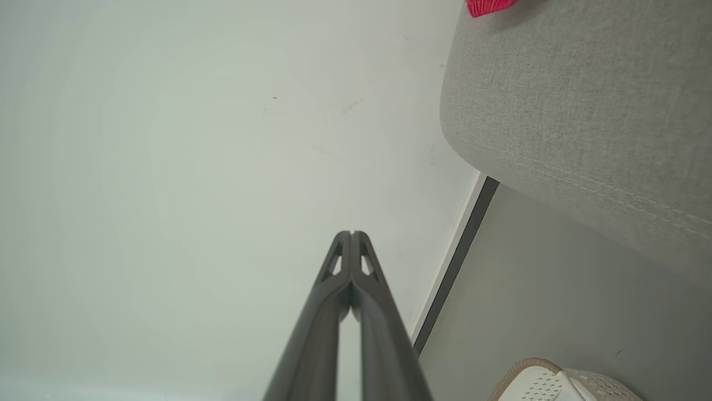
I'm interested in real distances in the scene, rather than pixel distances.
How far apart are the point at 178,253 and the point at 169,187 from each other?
18.0 cm

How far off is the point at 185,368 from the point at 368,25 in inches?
43.78

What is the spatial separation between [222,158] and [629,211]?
67.8 centimetres

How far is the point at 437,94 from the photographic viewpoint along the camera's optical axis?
60.8 cm

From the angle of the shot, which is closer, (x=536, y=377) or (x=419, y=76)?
(x=536, y=377)

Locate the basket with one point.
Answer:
(555, 381)

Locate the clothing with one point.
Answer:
(489, 5)

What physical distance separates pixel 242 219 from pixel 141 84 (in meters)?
0.351

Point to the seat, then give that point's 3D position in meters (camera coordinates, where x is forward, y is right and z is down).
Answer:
(584,111), at (0.168, 0.149, -0.071)

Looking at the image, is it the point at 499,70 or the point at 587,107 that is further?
the point at 499,70

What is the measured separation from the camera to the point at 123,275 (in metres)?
0.718

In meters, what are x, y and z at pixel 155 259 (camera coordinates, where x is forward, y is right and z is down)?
(0.707, -0.527, 0.099)

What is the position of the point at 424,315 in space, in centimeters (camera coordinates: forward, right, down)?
(86.2, 22.2, 29.9)

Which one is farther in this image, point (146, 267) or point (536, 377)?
point (146, 267)

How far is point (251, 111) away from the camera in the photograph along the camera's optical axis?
58.8 centimetres

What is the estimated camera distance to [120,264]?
2.308ft

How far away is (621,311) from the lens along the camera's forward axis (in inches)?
15.94

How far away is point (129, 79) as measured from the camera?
0.540 m

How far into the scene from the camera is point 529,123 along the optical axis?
0.218m

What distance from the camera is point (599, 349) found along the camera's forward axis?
16.76 inches
